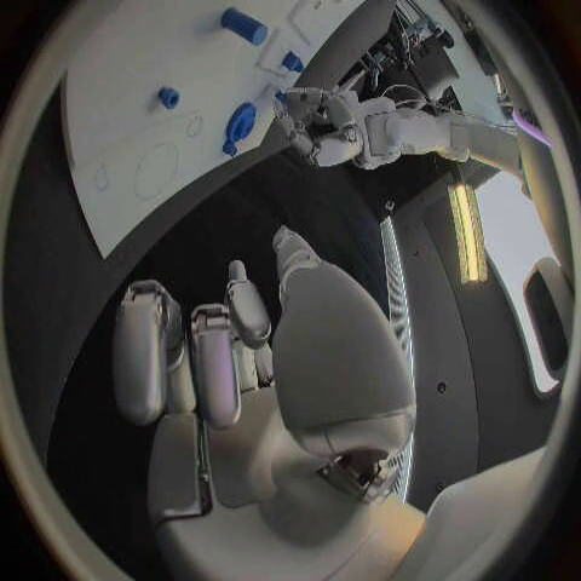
### For the log: distance between pixel (167, 187) and pixel (218, 122), in inches? Round it.
The direct distance between pixel (167, 187) and pixel (218, 122) works out to 4 in.

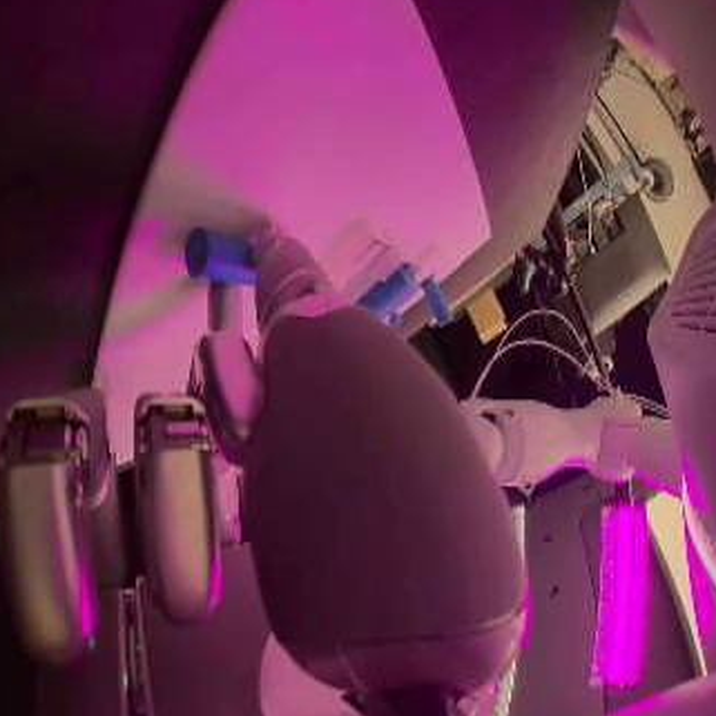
### For the log: distance between pixel (114, 175) and pixel (83, 371), in inches? Round it.
The direct distance between pixel (114, 175) and pixel (83, 371) works out to 4 in.

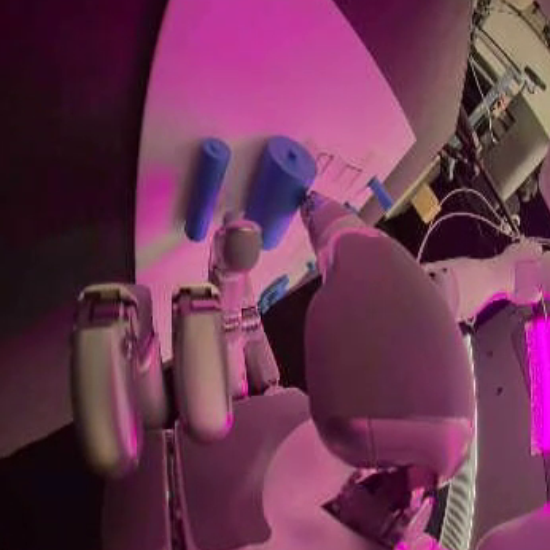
### For the log: distance between pixel (126, 170) and pixel (158, 244), in inches? Round it.
The direct distance between pixel (126, 170) and pixel (158, 244) works out to 2 in.

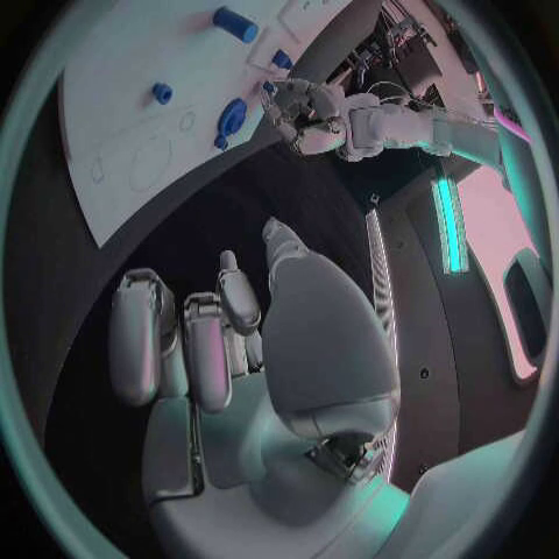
### For the log: distance between pixel (149, 191) and pixel (182, 139), in inches? Round it.
The direct distance between pixel (149, 191) and pixel (182, 139) works out to 3 in.

